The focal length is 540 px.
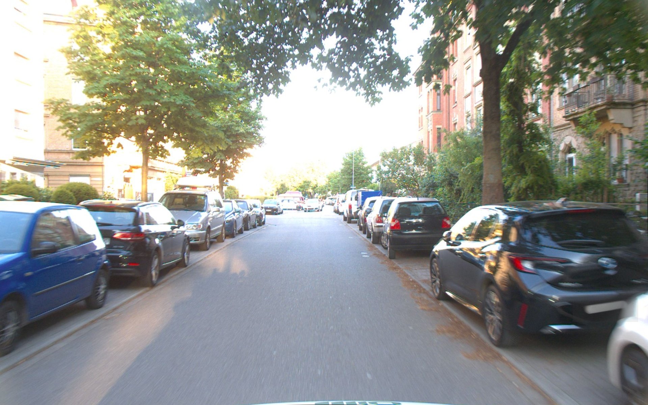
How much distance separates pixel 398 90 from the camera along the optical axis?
13.6 meters

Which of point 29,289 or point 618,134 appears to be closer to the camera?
point 29,289

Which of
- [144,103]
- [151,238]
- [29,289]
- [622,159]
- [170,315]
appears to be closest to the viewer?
[29,289]

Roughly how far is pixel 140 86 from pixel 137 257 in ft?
25.1

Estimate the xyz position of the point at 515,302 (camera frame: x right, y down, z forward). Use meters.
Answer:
(1.77, 0.94, 5.18)

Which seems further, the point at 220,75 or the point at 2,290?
the point at 220,75

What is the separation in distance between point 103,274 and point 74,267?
3.18 feet

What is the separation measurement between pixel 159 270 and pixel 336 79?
18.6 feet

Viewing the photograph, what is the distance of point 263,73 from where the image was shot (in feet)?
44.2

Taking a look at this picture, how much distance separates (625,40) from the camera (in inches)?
260

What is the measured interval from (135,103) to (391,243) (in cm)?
880

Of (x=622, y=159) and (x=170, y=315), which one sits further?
(x=622, y=159)

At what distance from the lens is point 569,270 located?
511 cm

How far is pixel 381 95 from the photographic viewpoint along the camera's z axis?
14.4 metres

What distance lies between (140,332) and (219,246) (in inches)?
419

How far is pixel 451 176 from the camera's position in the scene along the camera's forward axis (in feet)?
75.5

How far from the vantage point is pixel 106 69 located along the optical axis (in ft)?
54.6

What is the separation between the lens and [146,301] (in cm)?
844

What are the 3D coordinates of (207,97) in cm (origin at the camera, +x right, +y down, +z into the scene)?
(-388, -308, 1731)

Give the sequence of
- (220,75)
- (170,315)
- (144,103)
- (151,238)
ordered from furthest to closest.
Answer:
(144,103)
(220,75)
(151,238)
(170,315)

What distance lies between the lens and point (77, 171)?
4439 centimetres

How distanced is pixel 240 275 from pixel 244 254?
4.16 m

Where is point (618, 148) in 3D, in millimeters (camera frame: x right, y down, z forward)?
(11298, -1891, 21312)
